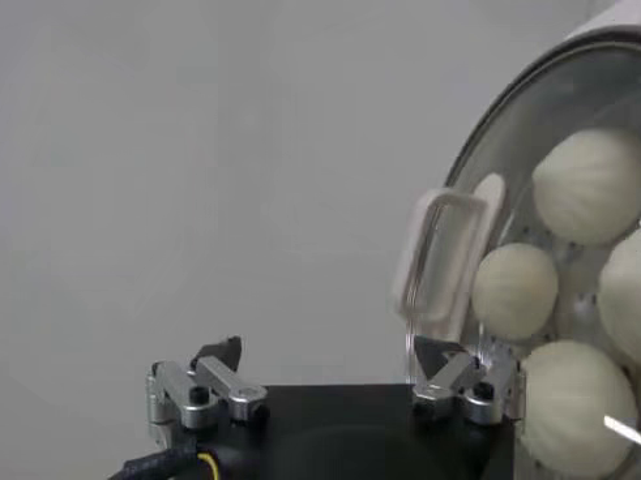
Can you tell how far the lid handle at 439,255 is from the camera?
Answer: 40.7 cm
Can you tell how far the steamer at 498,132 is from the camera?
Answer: 35.2 cm
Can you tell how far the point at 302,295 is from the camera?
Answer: 57.2 cm
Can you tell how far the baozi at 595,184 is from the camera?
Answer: 27.0 cm
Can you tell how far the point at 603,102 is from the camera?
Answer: 28.6 cm
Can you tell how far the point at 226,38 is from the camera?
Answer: 55.0 cm
